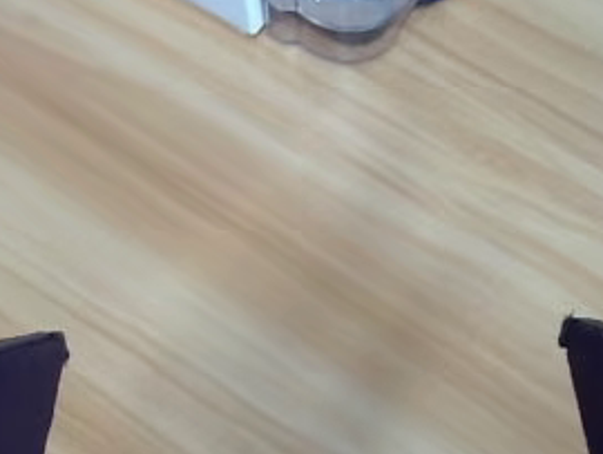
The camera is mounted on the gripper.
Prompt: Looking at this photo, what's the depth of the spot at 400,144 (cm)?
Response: 37.1

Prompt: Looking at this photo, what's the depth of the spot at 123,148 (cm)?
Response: 37.6

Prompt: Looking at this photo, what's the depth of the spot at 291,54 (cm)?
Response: 39.4

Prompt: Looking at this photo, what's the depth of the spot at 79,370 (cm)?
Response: 33.1

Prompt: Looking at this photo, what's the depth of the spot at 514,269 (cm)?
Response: 34.1

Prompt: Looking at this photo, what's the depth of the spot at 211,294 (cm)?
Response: 34.3

